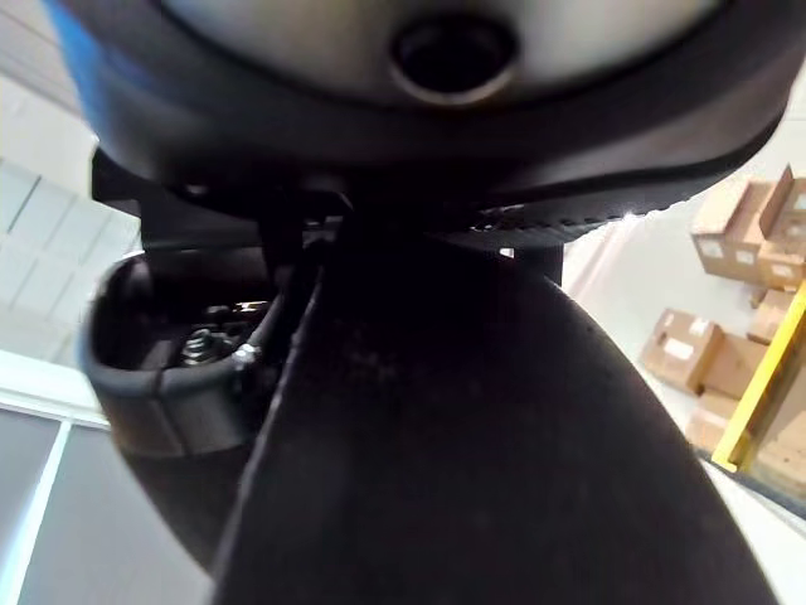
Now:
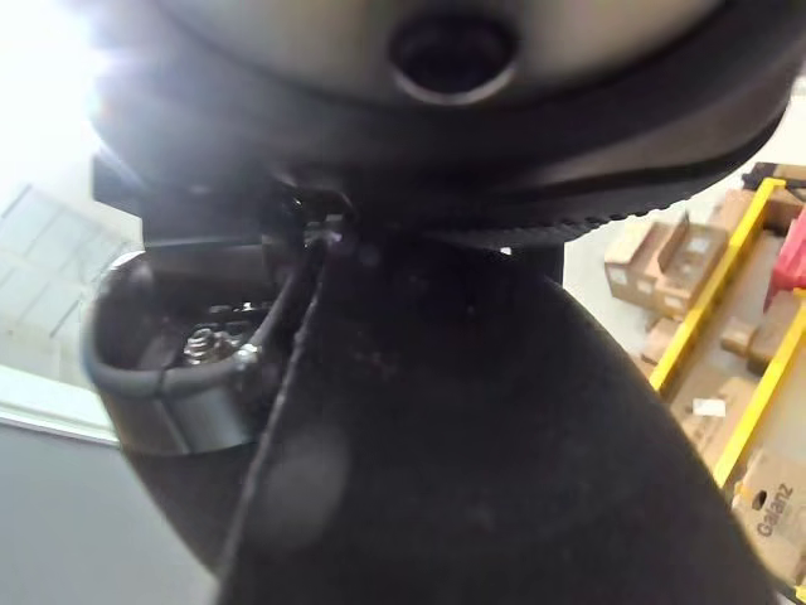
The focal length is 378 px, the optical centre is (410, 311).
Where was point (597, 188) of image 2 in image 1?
on the gripper
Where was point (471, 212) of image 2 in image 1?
on the gripper
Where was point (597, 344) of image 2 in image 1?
on the gripper
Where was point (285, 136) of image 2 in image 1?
moved
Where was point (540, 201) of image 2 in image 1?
on the gripper
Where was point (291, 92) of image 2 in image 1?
moved
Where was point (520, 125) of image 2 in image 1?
on the gripper
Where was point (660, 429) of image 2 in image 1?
on the gripper
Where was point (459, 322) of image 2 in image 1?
on the gripper
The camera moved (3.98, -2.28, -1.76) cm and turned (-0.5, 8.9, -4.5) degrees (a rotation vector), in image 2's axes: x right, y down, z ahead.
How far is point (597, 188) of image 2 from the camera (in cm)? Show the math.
Same point in image 1: it moves with the camera, so can't triangulate
Estimated depth ≈ 6.4 cm
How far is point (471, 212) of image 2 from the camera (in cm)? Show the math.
Same point in image 1: it moves with the camera, so can't triangulate
Estimated depth ≈ 6.8 cm
